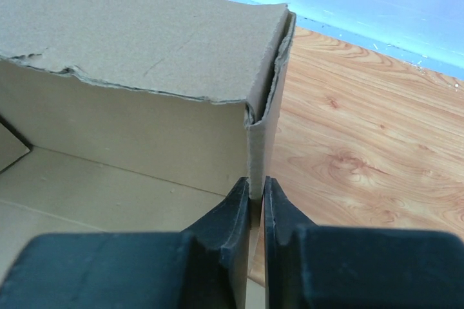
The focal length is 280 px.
How far should the end effector advance along its axis to be level with the box near (116, 167)? Answer in cm. Just the number.
=> 8.0
If you want to line up with the box near (116, 167), is it a left or a right move?
=> left
